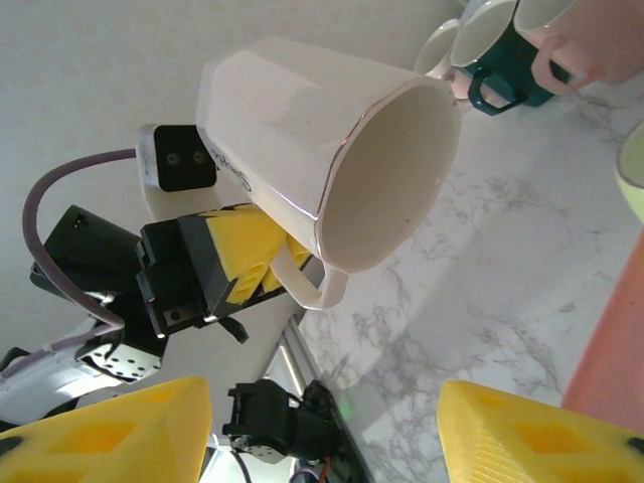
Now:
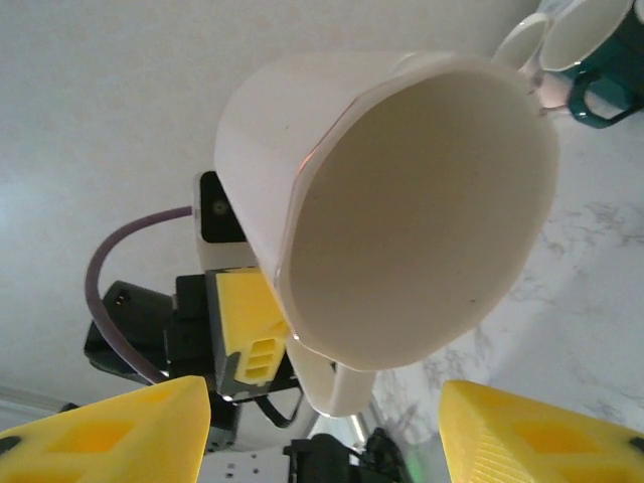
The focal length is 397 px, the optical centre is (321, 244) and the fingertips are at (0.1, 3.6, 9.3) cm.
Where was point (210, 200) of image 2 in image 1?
[165, 152]
